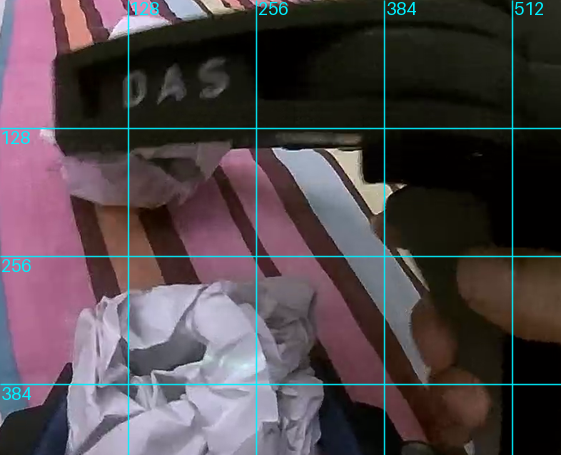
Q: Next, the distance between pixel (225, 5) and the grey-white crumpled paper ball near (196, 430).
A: ~0.425 m
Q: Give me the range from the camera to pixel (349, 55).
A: ~0.052 m
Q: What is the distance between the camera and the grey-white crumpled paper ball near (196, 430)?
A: ~0.071 m
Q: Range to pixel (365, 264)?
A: ~0.193 m
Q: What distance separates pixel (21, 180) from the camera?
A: ~0.151 m
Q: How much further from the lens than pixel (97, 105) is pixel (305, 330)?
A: ~0.037 m
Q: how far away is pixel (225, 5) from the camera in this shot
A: ~0.404 m
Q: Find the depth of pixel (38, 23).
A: ~0.255 m
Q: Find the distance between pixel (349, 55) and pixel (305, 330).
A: ~0.067 m
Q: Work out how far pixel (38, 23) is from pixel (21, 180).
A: ~0.180 m
